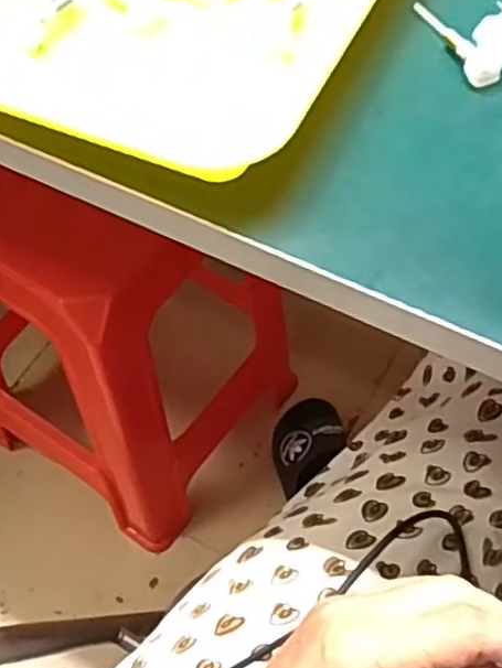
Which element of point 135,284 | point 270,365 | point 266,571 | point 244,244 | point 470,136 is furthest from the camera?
point 270,365

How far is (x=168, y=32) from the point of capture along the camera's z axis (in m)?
0.40

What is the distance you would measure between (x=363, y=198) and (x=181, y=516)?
72.9 centimetres

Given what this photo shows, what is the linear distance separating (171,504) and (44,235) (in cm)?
39.8

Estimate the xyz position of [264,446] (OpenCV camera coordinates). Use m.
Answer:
(0.019, 0.172, 1.056)

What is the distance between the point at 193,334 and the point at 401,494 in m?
0.68

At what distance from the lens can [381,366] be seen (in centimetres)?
103.8

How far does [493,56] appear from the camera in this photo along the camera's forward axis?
38.3 centimetres

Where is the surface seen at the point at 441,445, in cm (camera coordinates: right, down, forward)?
(13.6, 8.2, 51.0)

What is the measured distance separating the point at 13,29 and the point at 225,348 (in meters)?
0.76

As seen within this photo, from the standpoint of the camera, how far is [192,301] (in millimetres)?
1111

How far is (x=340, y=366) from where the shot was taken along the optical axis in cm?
108.6

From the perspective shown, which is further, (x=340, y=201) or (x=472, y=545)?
(x=472, y=545)

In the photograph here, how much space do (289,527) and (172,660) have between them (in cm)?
11.7

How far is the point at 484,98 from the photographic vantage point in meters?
0.38

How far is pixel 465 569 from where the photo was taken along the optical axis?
0.45 metres

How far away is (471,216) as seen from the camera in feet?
1.10

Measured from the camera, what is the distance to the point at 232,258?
0.32 metres

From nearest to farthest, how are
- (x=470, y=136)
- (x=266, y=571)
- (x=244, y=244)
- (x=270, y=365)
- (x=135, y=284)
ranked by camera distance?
1. (x=244, y=244)
2. (x=470, y=136)
3. (x=266, y=571)
4. (x=135, y=284)
5. (x=270, y=365)

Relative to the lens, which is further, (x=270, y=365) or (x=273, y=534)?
(x=270, y=365)

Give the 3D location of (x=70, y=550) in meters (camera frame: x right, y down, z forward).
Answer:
(-0.257, 0.309, 0.978)

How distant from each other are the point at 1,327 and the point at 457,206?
2.666 ft
